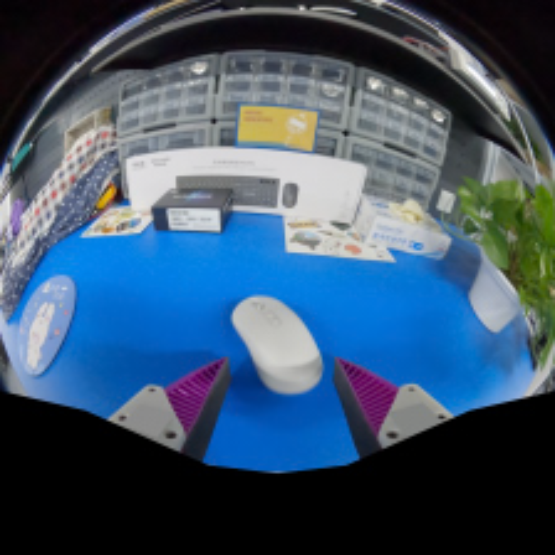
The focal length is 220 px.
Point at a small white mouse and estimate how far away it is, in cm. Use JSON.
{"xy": [286, 358], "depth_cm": 18.0}
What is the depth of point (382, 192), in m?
0.465
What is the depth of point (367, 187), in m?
0.461
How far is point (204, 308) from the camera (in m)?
0.250
